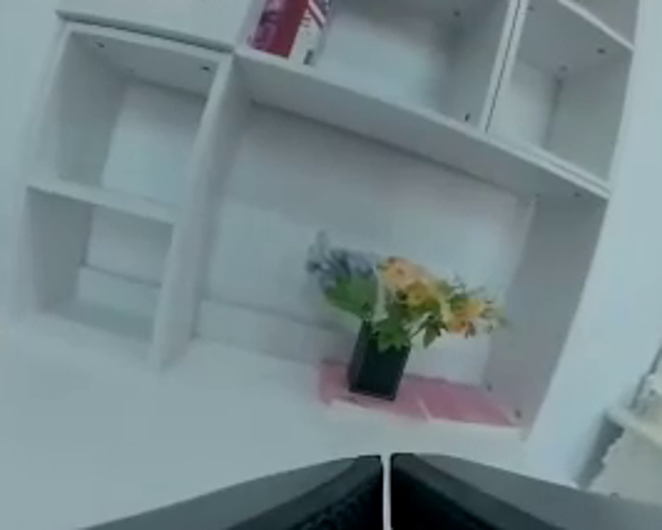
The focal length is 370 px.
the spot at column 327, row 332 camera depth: 80.4 cm.
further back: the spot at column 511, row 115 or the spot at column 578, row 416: The spot at column 578, row 416.
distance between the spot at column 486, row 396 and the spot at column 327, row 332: 41.0 cm.
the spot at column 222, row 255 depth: 77.0 cm.
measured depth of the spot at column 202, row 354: 69.9 cm.
